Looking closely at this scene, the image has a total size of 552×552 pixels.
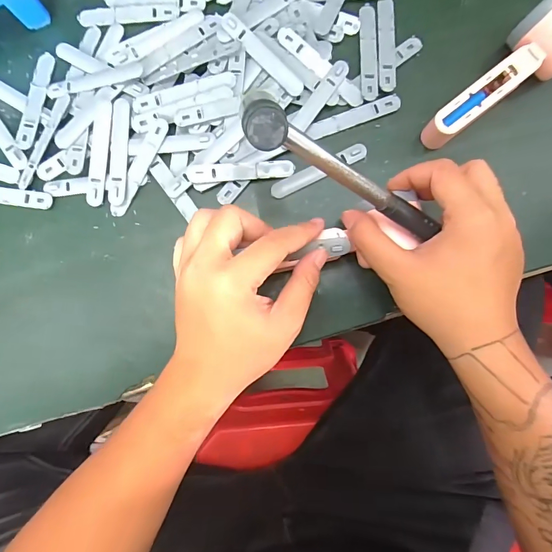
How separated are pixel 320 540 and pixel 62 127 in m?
0.458

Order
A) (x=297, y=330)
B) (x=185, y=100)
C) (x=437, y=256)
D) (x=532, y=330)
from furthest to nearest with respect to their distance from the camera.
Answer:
1. (x=532, y=330)
2. (x=185, y=100)
3. (x=297, y=330)
4. (x=437, y=256)

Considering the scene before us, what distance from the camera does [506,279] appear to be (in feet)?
0.843

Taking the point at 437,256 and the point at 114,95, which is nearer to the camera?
the point at 437,256

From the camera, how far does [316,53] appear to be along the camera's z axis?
13.29 inches

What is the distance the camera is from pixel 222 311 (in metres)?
0.240

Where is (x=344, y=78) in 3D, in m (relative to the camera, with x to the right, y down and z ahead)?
(0.062, -0.179, 0.339)

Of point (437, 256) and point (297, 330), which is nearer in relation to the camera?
point (437, 256)

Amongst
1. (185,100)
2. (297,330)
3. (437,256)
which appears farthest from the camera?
(185,100)

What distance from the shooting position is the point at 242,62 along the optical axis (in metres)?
0.335

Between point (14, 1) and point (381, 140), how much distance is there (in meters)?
0.343

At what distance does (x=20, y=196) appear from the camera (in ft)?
1.125

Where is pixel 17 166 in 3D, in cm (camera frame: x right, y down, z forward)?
(-23.8, -10.1, 34.4)

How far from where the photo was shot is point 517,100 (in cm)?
34.6

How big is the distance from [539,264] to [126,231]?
14.97 inches

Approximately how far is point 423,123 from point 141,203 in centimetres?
27.0

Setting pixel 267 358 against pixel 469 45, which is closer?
pixel 267 358

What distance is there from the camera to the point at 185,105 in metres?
0.334

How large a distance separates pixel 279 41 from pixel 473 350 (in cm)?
30.2

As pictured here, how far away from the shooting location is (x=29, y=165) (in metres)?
0.343

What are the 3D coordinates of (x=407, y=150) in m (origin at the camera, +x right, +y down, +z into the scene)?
(0.123, -0.117, 0.348)

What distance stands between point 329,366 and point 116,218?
604mm

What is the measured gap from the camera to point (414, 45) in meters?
0.346
